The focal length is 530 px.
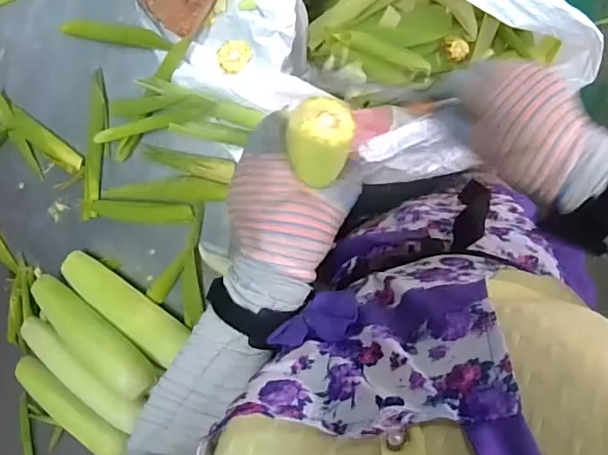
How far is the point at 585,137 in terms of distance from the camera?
353mm

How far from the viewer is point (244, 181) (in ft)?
1.345

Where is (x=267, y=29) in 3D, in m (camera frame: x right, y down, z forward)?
(-0.042, -0.218, 0.557)

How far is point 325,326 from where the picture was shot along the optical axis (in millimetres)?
347

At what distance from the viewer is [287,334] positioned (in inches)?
14.13

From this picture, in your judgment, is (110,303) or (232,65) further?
(110,303)

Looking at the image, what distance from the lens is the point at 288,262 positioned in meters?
0.405

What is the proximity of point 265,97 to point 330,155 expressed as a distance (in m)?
0.211

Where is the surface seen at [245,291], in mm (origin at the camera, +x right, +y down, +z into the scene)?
(-45, 50, 404)

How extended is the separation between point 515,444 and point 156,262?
519mm

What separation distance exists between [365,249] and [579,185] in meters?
0.216

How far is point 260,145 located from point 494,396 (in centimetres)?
25.3

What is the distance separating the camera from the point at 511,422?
0.224 meters

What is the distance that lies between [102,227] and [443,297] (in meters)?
0.483

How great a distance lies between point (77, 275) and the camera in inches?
24.75

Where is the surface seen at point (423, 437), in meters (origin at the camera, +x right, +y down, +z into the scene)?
(0.057, 0.106, 0.243)

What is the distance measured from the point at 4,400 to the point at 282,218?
671 millimetres

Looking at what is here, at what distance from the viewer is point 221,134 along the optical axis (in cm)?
58.8

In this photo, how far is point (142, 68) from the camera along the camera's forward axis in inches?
24.12
